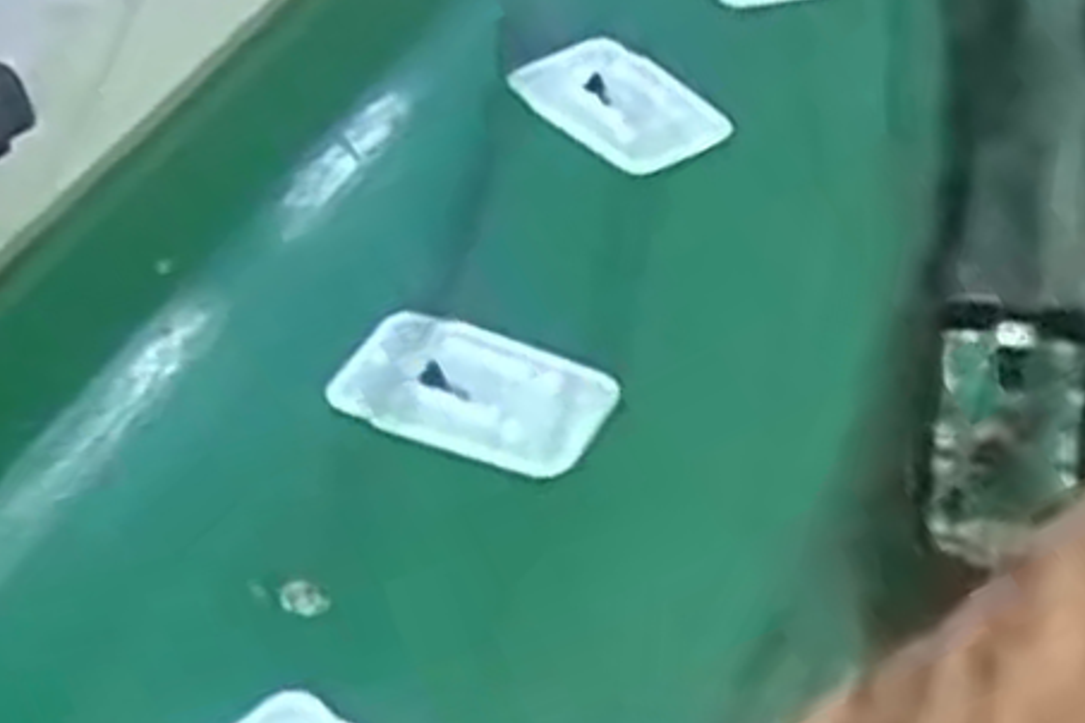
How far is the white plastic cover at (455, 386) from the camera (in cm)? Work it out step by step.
Edge pixels: (353, 353), (597, 436)
Physical size ≈ 6.7 cm
Size in the image = √((597 - 353)² + (436 - 353)²) = 258 px
Focal length ≈ 1720 px
Depth = focal length × physical size / size in the image = 1720 × 6.7 / 258 = 44.7 cm
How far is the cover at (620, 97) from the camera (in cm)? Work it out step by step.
Edge pixels: (507, 78), (733, 130)
Physical size ≈ 7.3 cm
Size in the image = √((733 - 507)² + (130 - 78)²) = 232 px
Depth = focal length × physical size / size in the image = 1720 × 7.3 / 232 = 54.1 cm
